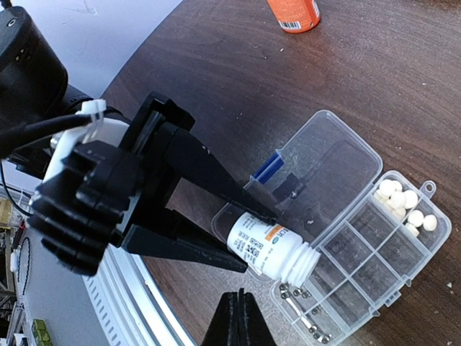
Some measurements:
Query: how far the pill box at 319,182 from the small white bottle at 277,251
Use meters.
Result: 0.079 meters
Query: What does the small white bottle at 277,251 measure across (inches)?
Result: 1.2 inches
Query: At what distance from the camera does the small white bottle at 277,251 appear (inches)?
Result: 5.3 inches
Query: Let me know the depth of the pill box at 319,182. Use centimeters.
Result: 18.8 centimeters
